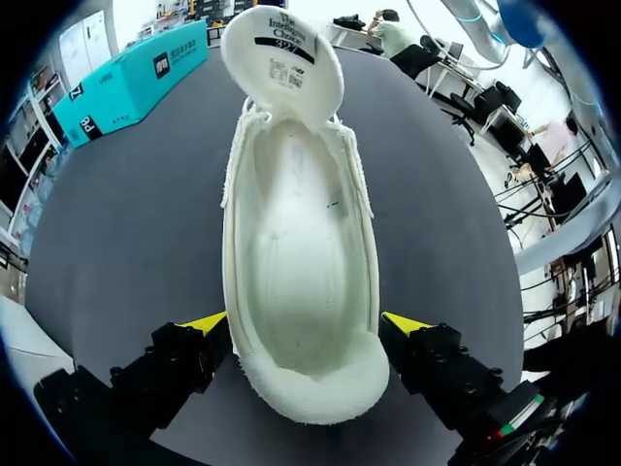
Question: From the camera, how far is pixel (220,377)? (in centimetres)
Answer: around 12.8 cm

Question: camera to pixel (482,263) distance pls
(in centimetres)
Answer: around 20.5 cm

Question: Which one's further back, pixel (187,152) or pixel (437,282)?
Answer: pixel (187,152)

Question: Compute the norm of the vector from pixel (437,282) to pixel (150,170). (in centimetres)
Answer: around 36.9 cm

